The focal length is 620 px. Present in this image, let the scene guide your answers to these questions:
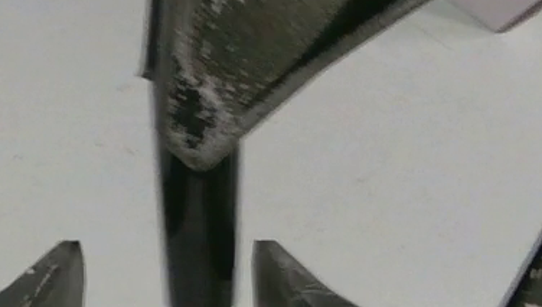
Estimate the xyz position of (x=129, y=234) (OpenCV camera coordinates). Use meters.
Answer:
(-0.079, 0.045, 0.336)

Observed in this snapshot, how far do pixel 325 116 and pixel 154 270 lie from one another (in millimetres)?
130

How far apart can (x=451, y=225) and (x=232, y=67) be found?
0.28 m

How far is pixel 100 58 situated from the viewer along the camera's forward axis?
35.1 centimetres

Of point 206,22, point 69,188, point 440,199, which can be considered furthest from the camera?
point 440,199

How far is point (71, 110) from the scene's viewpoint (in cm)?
34.4

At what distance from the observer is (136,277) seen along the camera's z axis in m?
0.33

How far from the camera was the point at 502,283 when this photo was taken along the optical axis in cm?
36.0

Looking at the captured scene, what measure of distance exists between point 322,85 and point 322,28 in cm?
26.3

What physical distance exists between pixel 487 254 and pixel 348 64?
0.13 metres

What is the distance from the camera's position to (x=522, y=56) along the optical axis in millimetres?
384

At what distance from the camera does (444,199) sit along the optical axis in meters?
0.36

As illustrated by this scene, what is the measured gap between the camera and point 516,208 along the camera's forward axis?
0.37 meters

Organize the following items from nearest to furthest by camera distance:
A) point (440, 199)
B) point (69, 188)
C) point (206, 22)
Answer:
point (206, 22), point (69, 188), point (440, 199)

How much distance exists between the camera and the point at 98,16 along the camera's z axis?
355mm

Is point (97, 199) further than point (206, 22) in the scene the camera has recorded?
Yes

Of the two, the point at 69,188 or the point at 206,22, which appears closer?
the point at 206,22

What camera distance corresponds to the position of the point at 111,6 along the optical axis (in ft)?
1.17

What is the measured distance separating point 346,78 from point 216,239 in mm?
262

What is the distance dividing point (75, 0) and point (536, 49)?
0.27 metres

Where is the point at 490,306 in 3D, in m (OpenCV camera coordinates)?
(0.118, 0.084, 0.357)

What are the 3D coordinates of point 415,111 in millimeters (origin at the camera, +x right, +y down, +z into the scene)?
(80, -23, 370)

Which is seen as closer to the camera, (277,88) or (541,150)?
(277,88)
